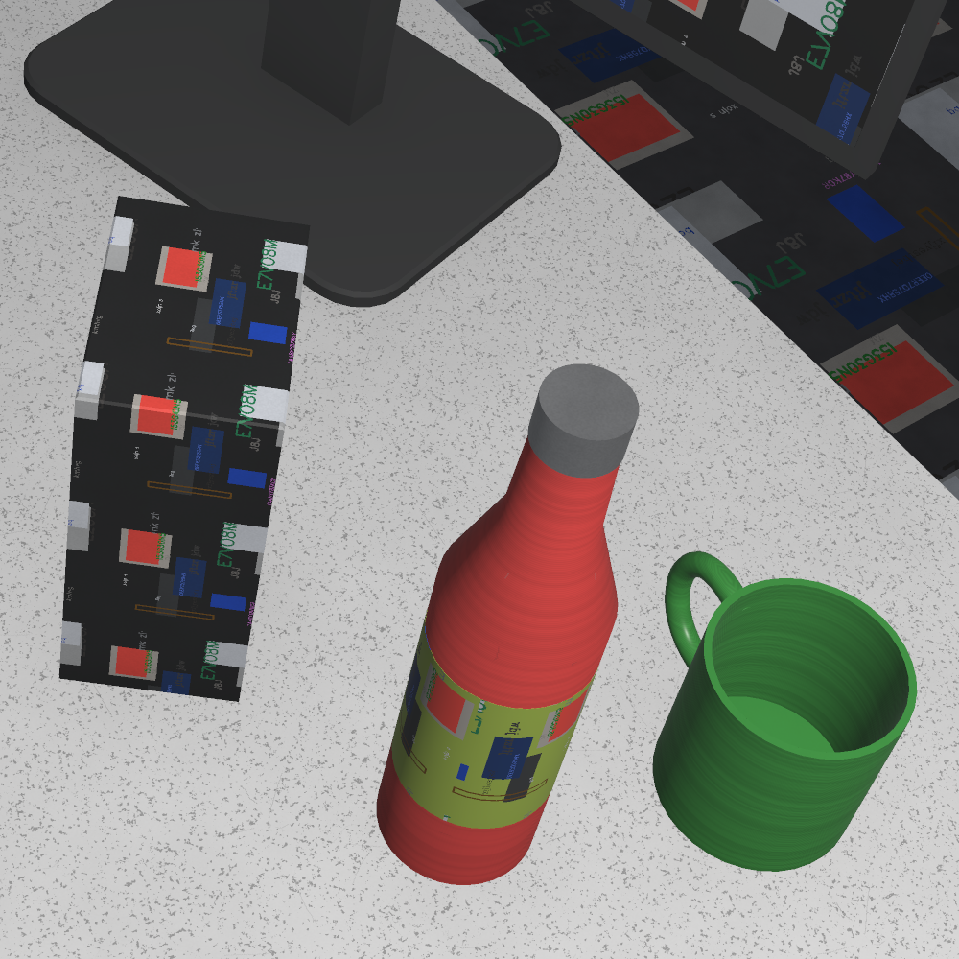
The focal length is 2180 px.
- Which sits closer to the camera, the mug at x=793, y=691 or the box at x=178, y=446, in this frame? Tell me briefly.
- I'd say the box.
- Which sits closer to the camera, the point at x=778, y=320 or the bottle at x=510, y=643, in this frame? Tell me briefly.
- I'd say the bottle at x=510, y=643.
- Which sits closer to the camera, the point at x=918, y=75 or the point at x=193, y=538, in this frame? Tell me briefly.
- I'd say the point at x=193, y=538.
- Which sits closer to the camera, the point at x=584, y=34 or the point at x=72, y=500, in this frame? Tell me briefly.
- I'd say the point at x=72, y=500.
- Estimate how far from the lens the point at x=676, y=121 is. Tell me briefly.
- About 7.0 feet.
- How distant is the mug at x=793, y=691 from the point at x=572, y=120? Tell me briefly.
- Estimated: 4.4 feet.
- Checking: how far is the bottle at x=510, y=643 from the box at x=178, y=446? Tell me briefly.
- Roughly 0.4 feet in a straight line.
